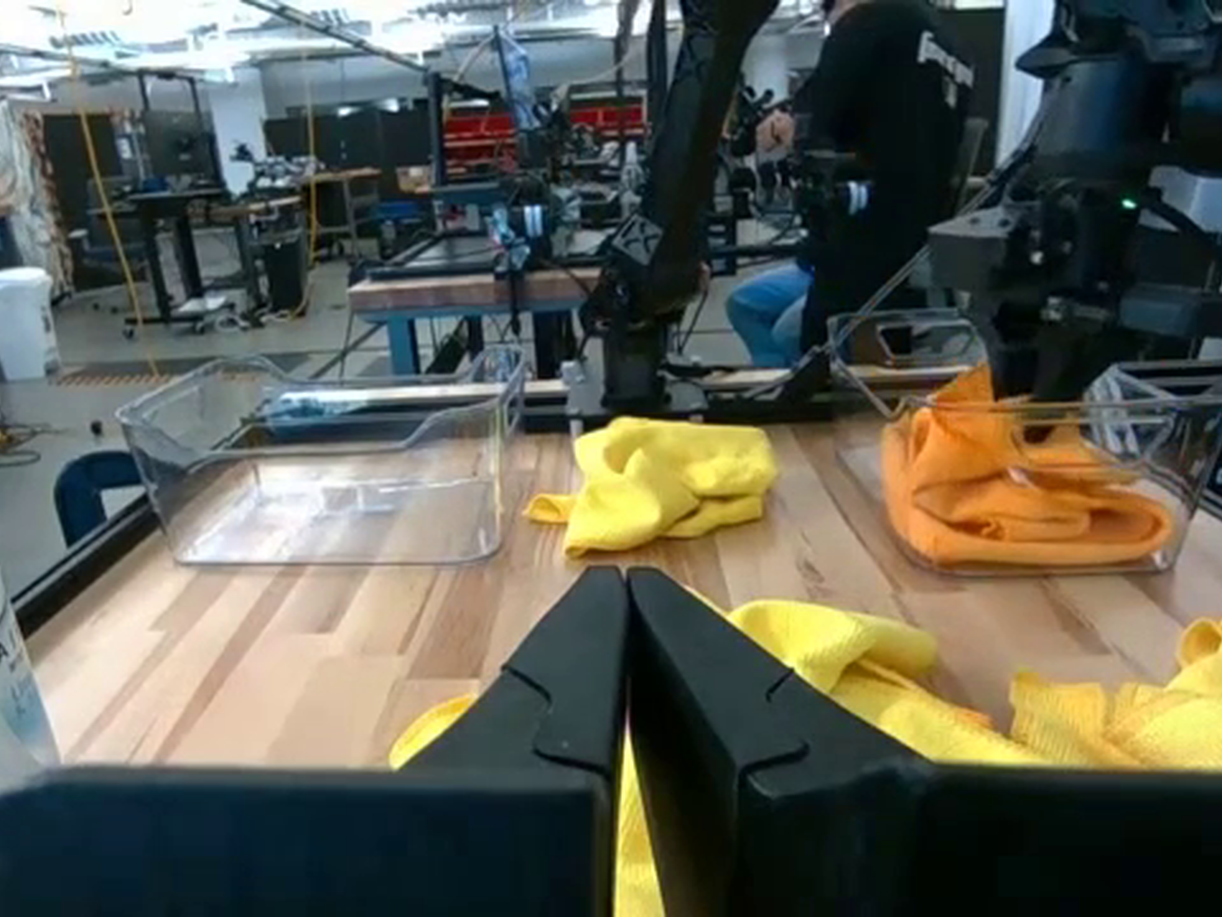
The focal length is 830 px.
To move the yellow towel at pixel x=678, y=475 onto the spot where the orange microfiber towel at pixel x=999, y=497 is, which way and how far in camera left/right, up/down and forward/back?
Right 17.6 cm, then down 1.3 cm, then back 8.0 cm
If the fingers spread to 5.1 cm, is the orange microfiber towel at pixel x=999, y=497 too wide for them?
Yes
